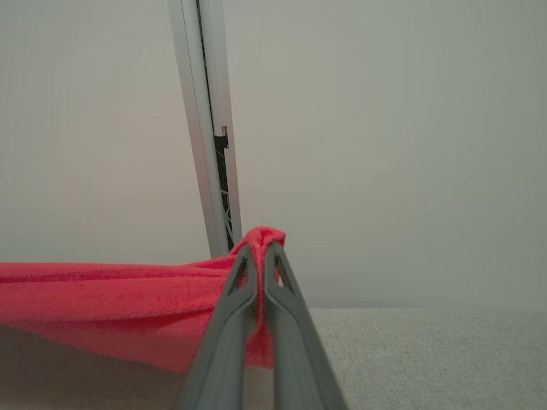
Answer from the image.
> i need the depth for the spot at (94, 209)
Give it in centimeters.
Depth: 44.5 centimeters.
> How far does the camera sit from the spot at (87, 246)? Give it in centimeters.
About 47.0 centimeters from the camera.
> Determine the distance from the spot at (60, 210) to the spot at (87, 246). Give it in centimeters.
About 7.4 centimeters.
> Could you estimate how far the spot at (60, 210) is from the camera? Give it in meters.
That's 0.447 meters.
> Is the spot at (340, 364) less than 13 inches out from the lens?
yes
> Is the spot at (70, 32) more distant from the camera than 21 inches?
no
